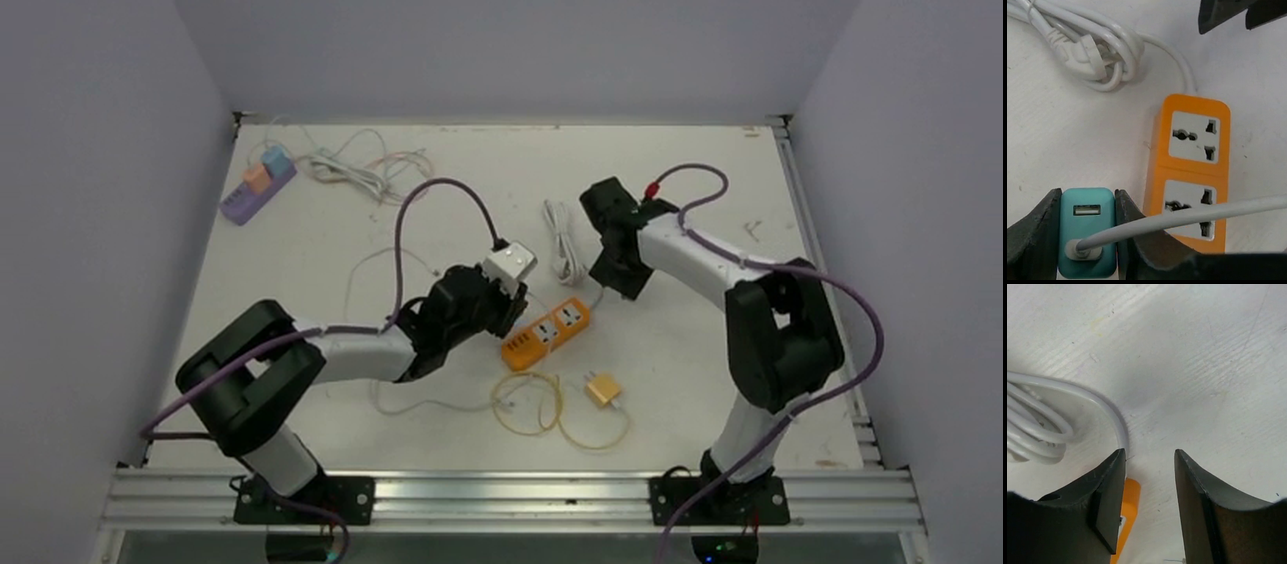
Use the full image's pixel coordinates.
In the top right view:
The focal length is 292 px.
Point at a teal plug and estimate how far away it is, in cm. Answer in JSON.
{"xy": [1087, 226], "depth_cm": 12.3}
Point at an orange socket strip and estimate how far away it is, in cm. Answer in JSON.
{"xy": [1191, 166], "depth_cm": 19.1}
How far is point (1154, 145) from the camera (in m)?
0.21
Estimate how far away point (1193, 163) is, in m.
0.19
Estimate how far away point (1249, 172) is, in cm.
22.3
